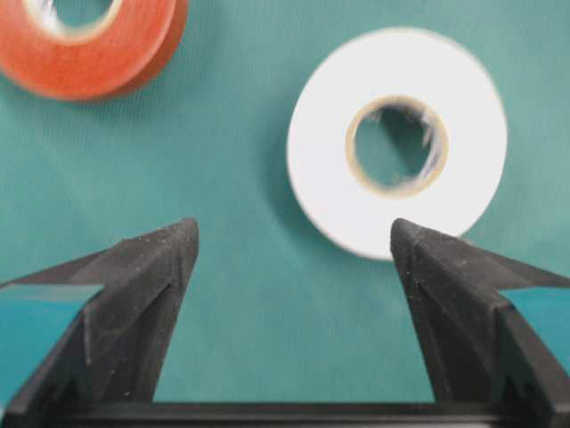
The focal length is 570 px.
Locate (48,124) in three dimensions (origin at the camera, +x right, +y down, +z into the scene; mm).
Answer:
(-89, -34, 222)

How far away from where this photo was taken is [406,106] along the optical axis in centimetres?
20.5

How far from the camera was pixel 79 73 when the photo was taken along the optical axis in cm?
20.1

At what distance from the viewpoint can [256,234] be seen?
0.22m

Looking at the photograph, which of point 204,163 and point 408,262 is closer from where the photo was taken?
point 408,262

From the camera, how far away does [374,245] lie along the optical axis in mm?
203

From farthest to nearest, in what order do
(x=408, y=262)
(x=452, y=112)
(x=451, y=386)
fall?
(x=452, y=112) > (x=408, y=262) > (x=451, y=386)

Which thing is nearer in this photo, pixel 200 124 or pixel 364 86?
pixel 364 86

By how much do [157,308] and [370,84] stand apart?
109 mm

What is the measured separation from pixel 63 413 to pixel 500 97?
0.19m

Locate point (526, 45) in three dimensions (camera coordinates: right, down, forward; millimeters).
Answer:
(95, -62, 212)

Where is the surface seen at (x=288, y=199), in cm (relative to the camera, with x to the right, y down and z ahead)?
(0.5, -0.4, 22.1)

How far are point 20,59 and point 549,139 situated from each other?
0.20 meters

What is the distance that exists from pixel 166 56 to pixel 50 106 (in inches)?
2.03

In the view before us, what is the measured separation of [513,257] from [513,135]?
0.153 ft

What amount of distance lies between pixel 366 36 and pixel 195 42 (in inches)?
2.57

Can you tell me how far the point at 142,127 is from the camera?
221 mm

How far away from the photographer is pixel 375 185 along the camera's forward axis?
213mm

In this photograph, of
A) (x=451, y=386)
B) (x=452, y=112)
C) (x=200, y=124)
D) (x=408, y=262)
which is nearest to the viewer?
(x=451, y=386)

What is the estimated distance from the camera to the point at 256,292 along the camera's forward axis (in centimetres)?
22.4

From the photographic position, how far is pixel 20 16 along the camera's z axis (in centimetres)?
20.1

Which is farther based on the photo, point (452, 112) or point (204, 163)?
point (204, 163)

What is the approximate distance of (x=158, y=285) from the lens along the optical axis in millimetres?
133
